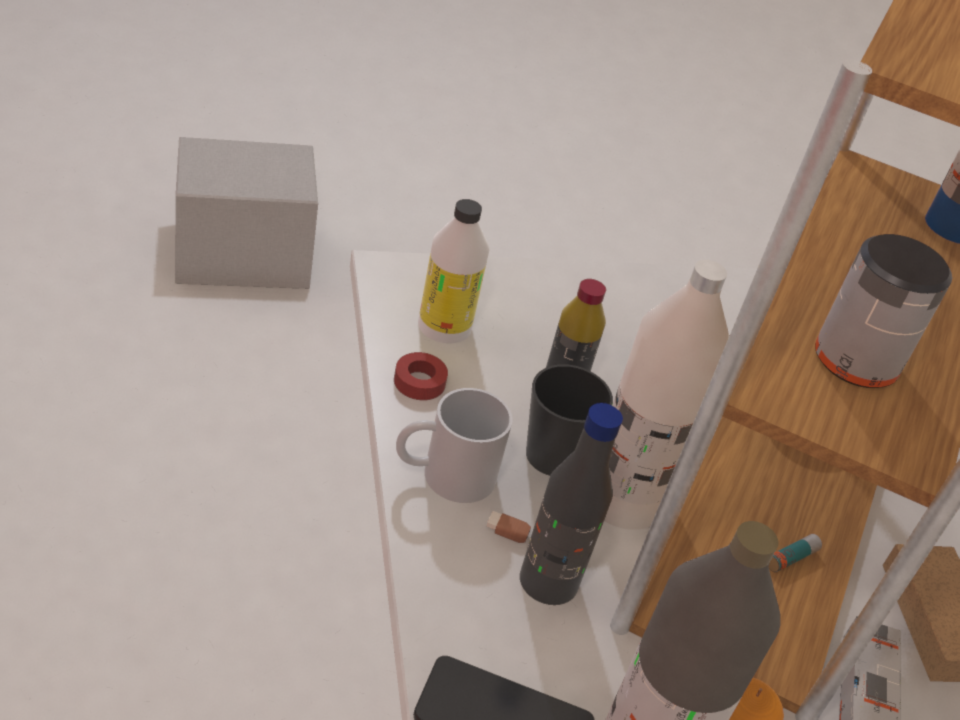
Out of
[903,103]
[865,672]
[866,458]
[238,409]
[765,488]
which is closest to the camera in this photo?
[903,103]

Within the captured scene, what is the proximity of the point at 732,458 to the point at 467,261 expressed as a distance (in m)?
0.370

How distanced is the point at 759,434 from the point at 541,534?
38.0cm

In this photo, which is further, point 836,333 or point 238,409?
point 238,409

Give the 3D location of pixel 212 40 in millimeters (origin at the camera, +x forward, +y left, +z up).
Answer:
(3328, 752, 898)

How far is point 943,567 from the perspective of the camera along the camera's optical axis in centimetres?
122.3

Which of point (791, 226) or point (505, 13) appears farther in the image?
point (505, 13)

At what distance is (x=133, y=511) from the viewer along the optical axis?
2065 mm

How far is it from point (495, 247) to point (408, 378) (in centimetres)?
154.1

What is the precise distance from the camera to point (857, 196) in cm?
121.6

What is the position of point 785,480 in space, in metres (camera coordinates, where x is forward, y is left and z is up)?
(1.313, -0.339, -0.134)

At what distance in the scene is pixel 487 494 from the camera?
48.59 inches

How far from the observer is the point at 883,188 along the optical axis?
1237mm

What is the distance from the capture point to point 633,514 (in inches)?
48.09

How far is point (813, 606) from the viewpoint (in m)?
1.185

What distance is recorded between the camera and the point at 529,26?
3741mm

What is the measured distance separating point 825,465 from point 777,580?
196mm

